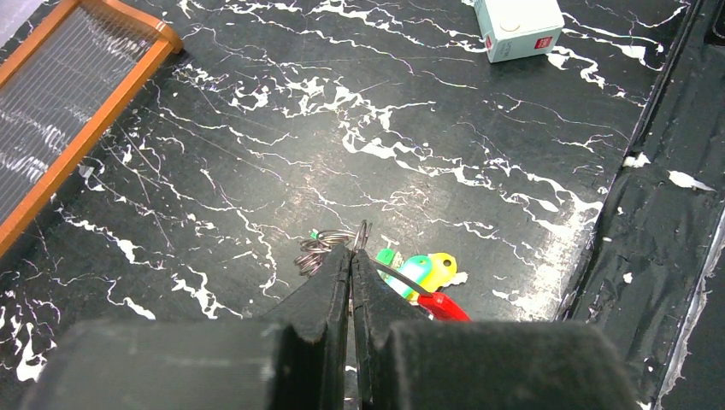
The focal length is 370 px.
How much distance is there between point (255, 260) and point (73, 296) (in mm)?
178

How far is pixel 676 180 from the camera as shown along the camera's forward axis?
0.279 m

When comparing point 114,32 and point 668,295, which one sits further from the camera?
point 114,32

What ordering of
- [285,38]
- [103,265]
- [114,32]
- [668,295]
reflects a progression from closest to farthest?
[668,295] → [103,265] → [285,38] → [114,32]

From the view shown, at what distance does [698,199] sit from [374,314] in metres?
0.317

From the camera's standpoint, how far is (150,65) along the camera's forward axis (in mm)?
382

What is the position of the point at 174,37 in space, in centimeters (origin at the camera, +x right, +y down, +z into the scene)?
(-19.2, -18.2, 38.8)

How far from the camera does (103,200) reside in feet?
1.197

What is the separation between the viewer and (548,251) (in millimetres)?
277

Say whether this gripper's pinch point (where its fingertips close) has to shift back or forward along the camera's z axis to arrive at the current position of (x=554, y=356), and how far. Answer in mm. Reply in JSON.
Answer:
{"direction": "back", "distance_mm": 118}

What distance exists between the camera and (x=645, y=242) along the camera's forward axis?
10.59 inches

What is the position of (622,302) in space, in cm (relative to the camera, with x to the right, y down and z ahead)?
(18.9, 6.7, 25.9)

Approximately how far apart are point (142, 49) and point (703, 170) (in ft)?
1.807

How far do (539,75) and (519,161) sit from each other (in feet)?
0.284

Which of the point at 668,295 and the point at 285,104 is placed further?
the point at 285,104

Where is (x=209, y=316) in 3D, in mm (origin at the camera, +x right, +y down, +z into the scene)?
(-121, 90, 306)

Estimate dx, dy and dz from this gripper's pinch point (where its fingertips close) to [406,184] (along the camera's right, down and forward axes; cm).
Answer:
(4.5, -3.8, 16.5)

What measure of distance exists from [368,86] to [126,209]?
26.2 centimetres

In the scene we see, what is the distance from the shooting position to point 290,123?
1.163 feet

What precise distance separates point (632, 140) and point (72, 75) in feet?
1.897

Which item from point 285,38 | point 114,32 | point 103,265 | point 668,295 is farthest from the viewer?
point 114,32

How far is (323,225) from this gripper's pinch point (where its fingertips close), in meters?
0.167

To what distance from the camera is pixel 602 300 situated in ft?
0.859

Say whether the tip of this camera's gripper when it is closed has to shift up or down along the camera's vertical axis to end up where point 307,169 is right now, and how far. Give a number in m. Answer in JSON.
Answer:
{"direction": "up", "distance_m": 0.053}

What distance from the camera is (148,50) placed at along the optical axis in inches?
16.41

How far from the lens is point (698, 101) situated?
295 millimetres

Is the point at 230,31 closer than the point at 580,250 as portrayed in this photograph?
No
